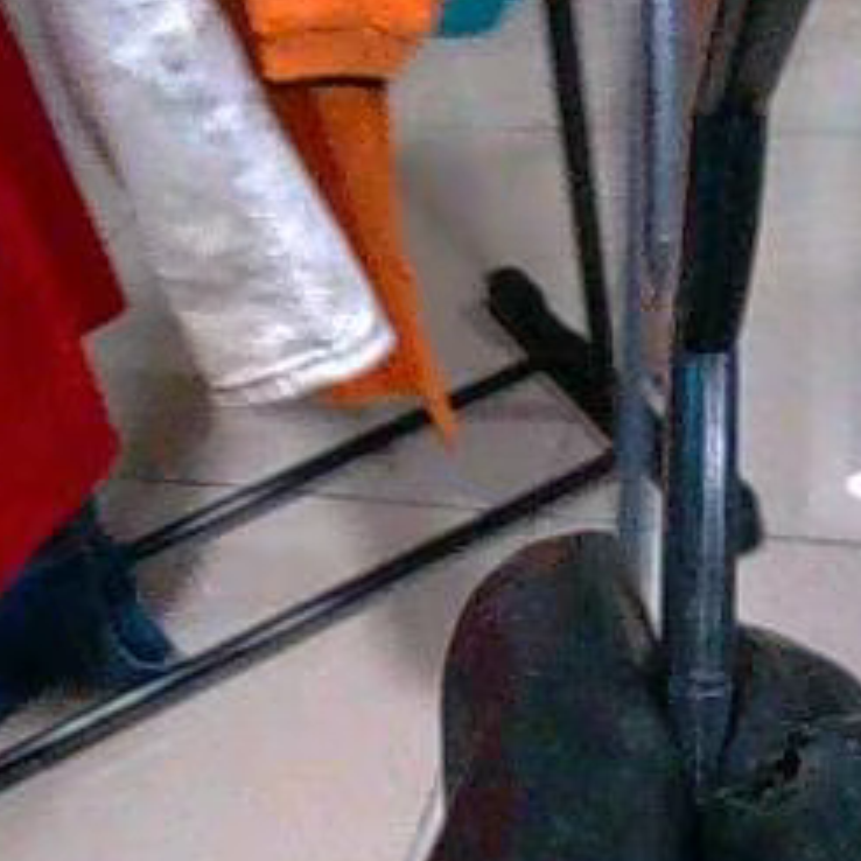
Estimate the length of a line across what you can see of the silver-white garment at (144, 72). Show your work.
Real size ≈ 6.6 cm
Edges: (84, 103), (228, 31)
Size in the image = √((228 - 84)² + (103 - 31)²) = 161 px
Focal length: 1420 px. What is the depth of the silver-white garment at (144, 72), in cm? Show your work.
Distance = focal length · real size / size in the image = 1420 · 6.6 / 161 = 58.2 cm
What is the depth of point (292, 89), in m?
0.656
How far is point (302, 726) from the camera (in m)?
0.945
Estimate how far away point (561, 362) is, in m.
1.096
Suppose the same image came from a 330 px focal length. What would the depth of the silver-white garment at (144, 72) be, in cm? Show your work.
Distance = focal length · real size / size in the image = 330 · 6.6 / 161 = 13.5 cm
